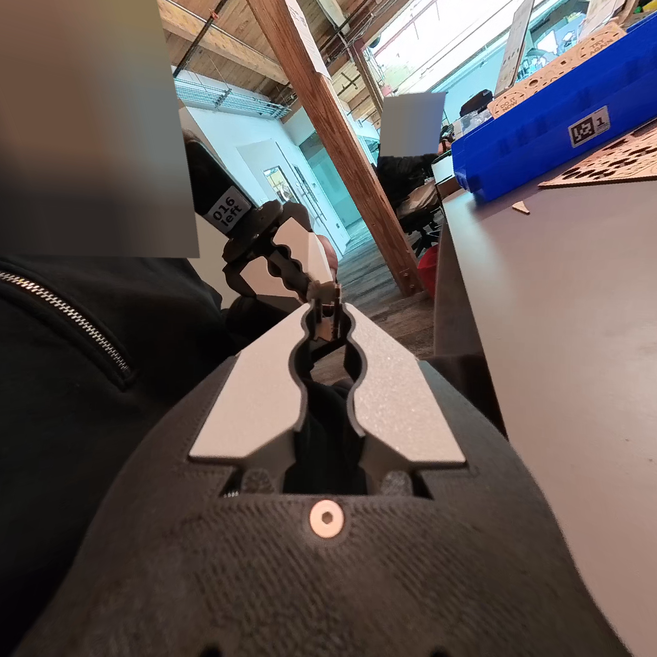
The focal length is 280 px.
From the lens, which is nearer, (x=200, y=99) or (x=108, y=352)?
(x=108, y=352)

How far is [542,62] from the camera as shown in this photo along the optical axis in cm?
387.9

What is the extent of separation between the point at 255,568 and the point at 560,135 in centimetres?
55.7

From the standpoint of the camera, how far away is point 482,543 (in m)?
0.047

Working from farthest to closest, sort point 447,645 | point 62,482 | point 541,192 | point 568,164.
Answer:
point 568,164
point 541,192
point 62,482
point 447,645

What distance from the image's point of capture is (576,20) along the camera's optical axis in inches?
141.87

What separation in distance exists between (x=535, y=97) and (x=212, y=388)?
0.520 m

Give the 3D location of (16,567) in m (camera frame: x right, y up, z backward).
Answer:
(-0.121, -0.092, -0.107)

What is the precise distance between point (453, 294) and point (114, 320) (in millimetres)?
810

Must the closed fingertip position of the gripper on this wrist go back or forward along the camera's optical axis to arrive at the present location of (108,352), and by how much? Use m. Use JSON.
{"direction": "forward", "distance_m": 0.019}

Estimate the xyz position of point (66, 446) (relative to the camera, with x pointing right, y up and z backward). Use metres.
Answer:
(-0.129, -0.058, -0.136)

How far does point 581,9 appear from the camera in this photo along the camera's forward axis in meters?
3.723

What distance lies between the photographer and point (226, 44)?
3.513 metres

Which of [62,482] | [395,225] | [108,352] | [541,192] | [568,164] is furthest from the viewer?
[395,225]

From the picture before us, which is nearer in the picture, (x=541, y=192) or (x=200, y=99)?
(x=541, y=192)

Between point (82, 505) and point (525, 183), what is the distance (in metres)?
0.591

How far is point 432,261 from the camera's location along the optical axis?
5.480 feet

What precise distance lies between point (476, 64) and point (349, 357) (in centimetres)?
664.0

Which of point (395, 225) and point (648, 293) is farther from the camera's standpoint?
point (395, 225)

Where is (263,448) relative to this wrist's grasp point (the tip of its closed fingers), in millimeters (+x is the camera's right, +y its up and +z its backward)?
(-15, -43, 87)

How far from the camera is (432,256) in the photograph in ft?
5.569

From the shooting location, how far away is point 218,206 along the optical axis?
0.242 m

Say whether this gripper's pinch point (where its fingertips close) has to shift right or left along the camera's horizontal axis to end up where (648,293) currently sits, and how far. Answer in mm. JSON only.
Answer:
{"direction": "right", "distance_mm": 169}

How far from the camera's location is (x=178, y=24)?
2.809 meters

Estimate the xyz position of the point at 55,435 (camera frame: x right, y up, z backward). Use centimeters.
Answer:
(-13.3, -5.2, -13.4)

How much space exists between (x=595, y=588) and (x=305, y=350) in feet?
0.357

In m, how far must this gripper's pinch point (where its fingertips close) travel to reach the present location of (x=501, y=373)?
0.105
